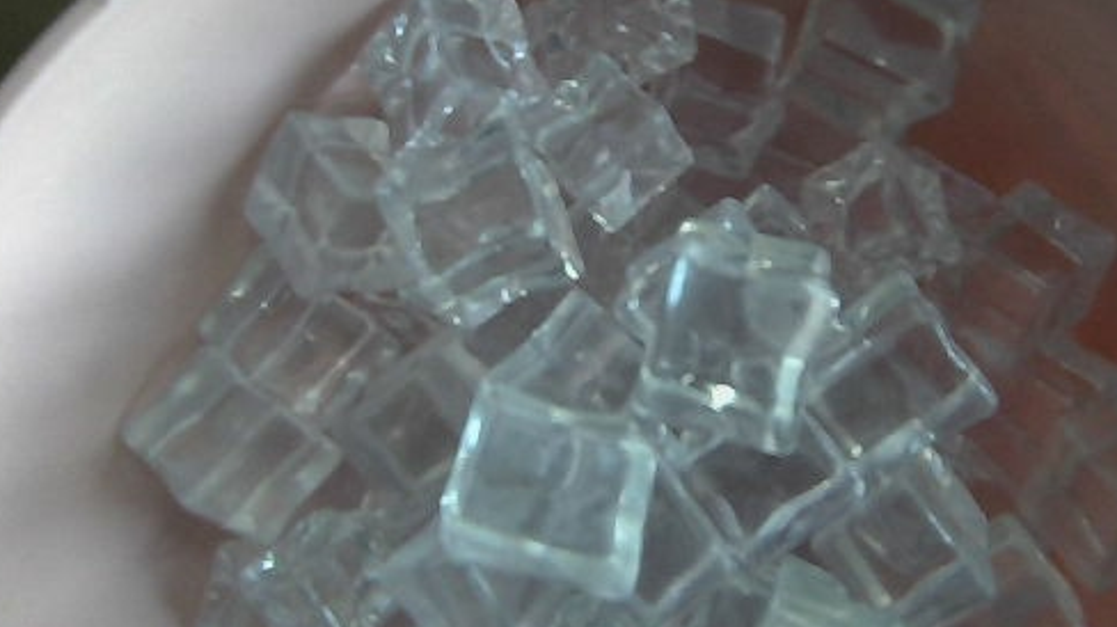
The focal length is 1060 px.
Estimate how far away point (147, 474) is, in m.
0.177
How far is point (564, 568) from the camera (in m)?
0.136
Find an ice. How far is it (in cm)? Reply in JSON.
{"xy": [470, 207], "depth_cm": 16.7}
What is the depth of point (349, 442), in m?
0.177
